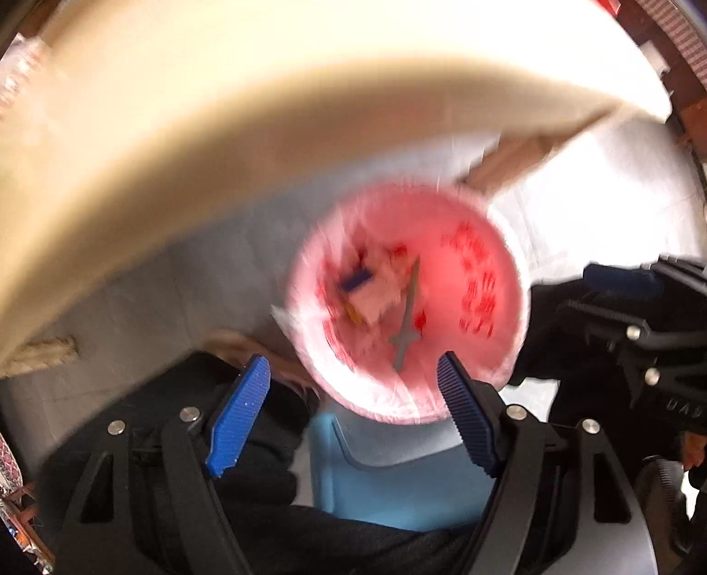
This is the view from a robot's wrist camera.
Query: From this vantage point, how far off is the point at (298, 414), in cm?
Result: 36.2cm
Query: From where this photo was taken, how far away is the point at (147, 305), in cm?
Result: 52.9cm
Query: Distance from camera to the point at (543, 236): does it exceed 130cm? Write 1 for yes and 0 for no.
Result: 0
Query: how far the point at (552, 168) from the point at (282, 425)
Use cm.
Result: 83.7cm
